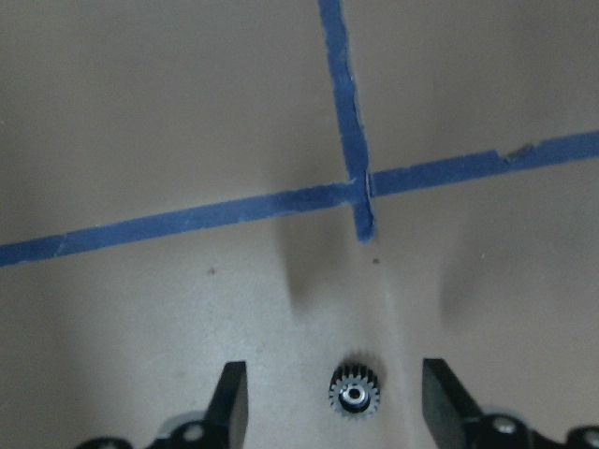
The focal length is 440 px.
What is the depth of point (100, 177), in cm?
19.5
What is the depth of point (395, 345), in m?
0.19
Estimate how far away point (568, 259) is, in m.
0.17
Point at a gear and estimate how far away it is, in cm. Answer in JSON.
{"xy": [354, 392], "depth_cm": 19.0}
